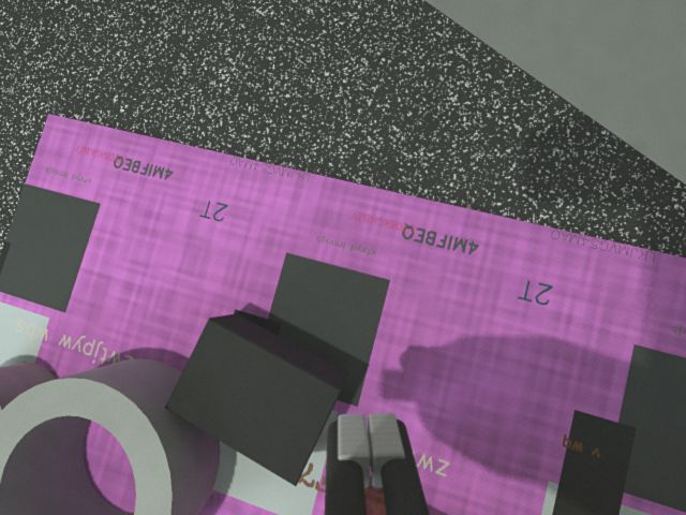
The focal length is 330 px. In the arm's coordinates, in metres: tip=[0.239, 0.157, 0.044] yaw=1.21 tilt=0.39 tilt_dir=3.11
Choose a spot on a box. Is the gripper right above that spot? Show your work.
Box: pixel (257, 394)
Going straight down, the gripper lands at: (371, 377)
Offset right in the image ≈ -0.059 m
Offset up in the image ≈ -0.001 m
Image right, in the arm's axes = (cos(yaw), sin(yaw)) = (cos(1.21), sin(1.21)) = (0.353, 0.936)
Image up, in the arm's axes = (-sin(yaw), cos(yaw)) = (-0.936, 0.353)
Move = offset right × image right + offset up × image up = -0.059 × (0.353, 0.936) + (-0.001) × (-0.936, 0.353) = (-0.020, -0.056) m
New position = tip + move = (0.239, 0.157) + (-0.020, -0.056) = (0.219, 0.101) m
Distance to move = √((-0.020)² + (-0.056)²) = 0.059 m
Lined up (within 0.02 m)? 0.059 ≥ 0.02, so no
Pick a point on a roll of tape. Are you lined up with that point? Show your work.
Roll of tape: pixel (132, 416)
Going straight down, the gripper lands at: (371, 377)
Offset right in the image ≈ -0.119 m
Offset up in the image ≈ -0.008 m
Image right, in the arm's axes = (cos(yaw), sin(yaw)) = (cos(1.21), sin(1.21)) = (0.353, 0.936)
Image up, in the arm's axes = (-sin(yaw), cos(yaw)) = (-0.936, 0.353)
Move = offset right × image right + offset up × image up = -0.119 × (0.353, 0.936) + (-0.008) × (-0.936, 0.353) = (-0.035, -0.114) m
New position = tip + move = (0.239, 0.157) + (-0.035, -0.114) = (0.204, 0.043) m
Distance to move = √((-0.035)² + (-0.114)²) = 0.119 m
Lined up (within 0.02 m)? 0.119 ≥ 0.02, so no
